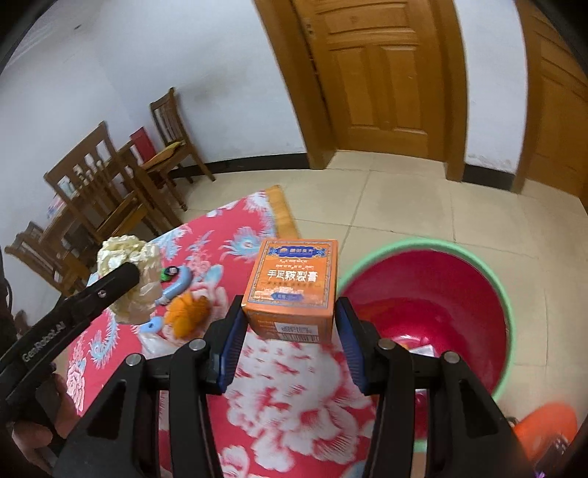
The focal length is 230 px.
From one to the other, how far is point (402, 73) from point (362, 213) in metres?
0.881

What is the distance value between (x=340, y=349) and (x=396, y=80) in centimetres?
140.4

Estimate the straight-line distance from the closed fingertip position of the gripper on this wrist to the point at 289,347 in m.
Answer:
0.100

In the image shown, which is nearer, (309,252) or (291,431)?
(309,252)

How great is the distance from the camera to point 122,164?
0.886 m

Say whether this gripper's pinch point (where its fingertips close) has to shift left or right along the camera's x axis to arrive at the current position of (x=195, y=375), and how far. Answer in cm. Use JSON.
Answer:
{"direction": "left", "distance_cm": 3.1}

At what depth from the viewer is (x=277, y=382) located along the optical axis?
0.600 ft

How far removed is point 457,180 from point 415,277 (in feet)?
3.739

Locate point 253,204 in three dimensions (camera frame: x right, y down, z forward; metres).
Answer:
(-0.067, -0.070, 0.391)

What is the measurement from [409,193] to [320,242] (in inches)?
45.86

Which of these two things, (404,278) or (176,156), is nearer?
(404,278)

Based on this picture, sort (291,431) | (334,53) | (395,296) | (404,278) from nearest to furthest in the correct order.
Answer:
1. (291,431)
2. (404,278)
3. (395,296)
4. (334,53)

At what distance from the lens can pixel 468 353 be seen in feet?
0.818

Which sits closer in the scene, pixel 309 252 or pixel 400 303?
pixel 309 252

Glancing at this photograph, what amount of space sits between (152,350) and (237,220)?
0.244 meters

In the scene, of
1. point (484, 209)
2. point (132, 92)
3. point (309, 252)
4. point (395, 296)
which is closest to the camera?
point (309, 252)

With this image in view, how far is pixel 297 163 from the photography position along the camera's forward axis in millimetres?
1500

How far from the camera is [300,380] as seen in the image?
179 millimetres

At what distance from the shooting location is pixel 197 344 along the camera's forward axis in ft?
0.239

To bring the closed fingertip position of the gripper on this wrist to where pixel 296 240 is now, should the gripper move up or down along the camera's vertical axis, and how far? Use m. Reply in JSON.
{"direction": "up", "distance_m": 0.038}

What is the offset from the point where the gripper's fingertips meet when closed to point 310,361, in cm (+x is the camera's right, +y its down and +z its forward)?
(1.6, 7.3, 5.9)

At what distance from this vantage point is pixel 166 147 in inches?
62.37

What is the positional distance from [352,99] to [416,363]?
152.7 centimetres

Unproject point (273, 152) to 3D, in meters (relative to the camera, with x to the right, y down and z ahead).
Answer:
(-0.133, -0.652, 1.528)

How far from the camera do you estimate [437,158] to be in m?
1.171

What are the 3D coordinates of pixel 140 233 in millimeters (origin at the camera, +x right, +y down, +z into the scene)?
(-1338, -89, 1678)

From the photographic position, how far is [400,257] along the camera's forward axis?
0.891 feet
